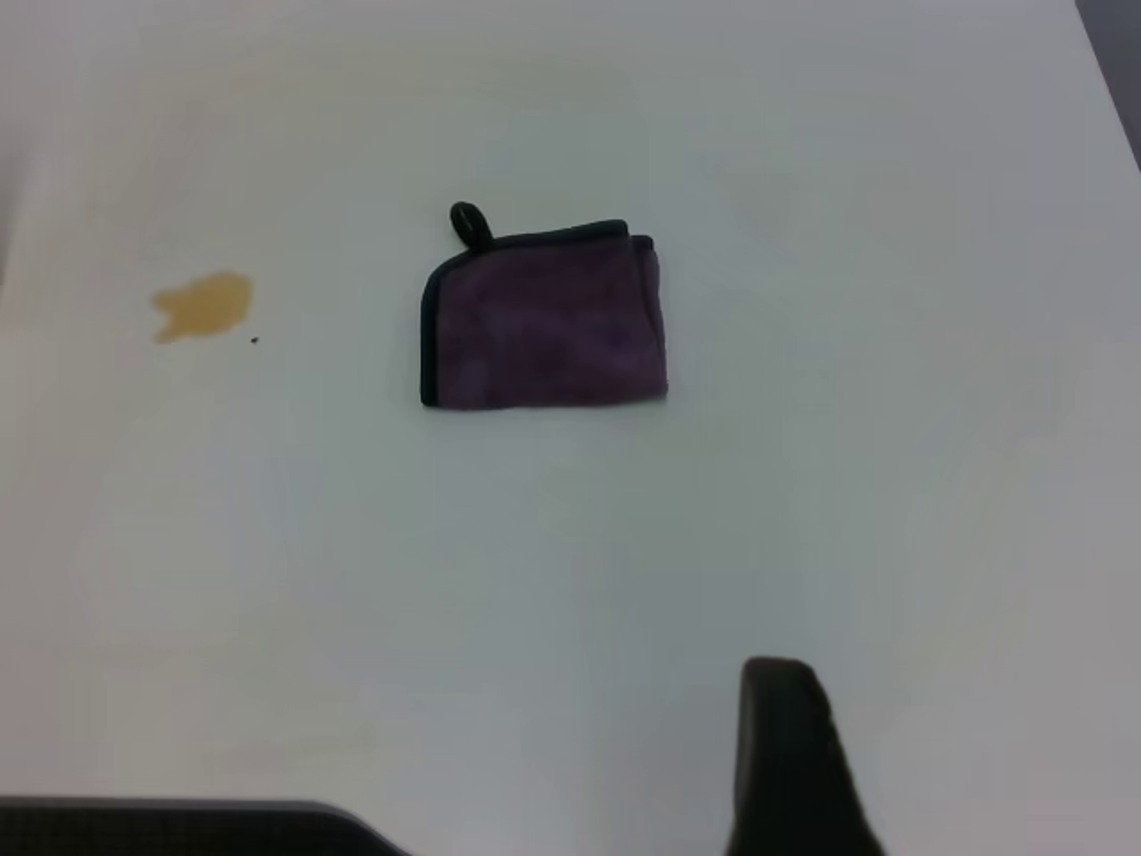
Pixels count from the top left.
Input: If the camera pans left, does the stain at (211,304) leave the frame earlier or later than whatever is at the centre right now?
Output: Later
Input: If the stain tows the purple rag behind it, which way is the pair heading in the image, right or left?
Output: Left
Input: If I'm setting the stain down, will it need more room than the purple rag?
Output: No
